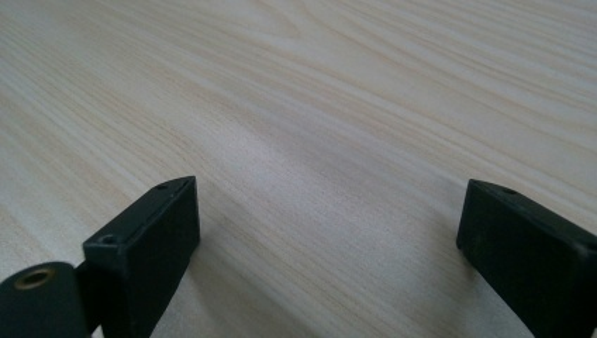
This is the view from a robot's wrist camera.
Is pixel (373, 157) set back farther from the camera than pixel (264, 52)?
no

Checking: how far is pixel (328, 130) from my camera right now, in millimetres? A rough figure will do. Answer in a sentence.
I'd estimate 123 mm.

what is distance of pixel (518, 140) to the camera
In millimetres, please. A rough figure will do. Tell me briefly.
120 mm.

